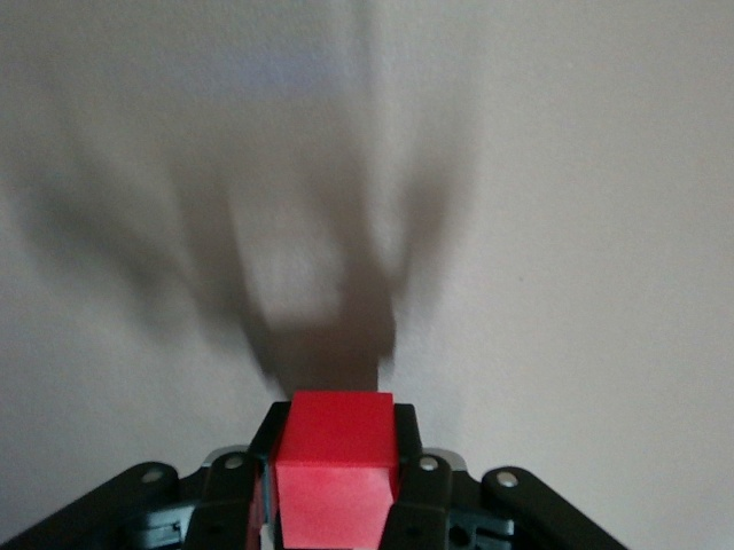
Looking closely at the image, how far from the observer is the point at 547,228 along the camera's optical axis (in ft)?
0.505

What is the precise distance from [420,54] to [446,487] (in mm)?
114

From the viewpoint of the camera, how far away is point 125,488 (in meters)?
0.104

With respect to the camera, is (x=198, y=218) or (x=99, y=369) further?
(x=99, y=369)

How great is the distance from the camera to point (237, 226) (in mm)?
141

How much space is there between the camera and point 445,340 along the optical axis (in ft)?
0.562

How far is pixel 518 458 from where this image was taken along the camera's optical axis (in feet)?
0.685

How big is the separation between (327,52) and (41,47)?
0.071 m

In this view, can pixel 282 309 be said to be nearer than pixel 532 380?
Yes

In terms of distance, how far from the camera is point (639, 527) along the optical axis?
0.809 ft

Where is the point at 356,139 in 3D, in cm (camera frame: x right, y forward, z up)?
(-0.4, 13.2, 4.2)

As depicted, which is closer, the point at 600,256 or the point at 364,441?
the point at 364,441

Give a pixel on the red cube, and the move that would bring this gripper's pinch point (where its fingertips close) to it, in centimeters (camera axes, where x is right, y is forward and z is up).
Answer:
(336, 464), offset (0.1, -4.1, 1.1)

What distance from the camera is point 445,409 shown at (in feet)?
0.618

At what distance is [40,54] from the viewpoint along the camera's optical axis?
0.364ft

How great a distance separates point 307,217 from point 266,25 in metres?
0.054

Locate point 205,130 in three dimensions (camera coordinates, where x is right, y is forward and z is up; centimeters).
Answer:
(-4.7, 12.5, 4.2)

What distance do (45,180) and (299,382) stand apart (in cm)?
10.5
